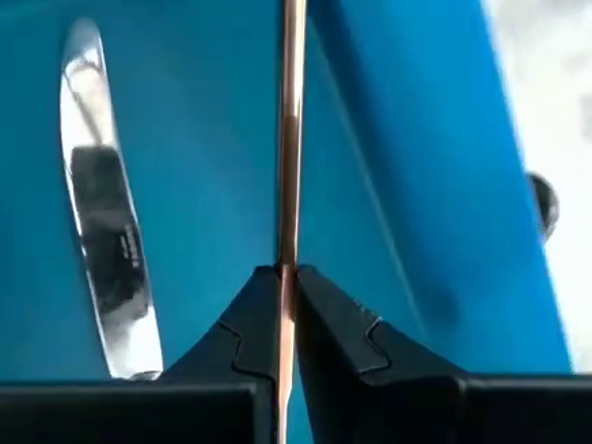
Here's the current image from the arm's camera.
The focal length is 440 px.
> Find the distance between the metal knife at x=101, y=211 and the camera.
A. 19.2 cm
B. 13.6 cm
B.
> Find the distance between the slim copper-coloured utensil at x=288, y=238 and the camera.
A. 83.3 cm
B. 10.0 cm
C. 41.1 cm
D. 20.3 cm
B.
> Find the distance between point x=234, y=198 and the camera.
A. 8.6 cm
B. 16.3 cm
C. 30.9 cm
B.
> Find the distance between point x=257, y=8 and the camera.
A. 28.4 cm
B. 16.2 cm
B.
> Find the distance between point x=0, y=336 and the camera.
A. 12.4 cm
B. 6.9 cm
A.
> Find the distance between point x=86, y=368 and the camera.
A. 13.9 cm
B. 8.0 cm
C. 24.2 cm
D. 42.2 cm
A.
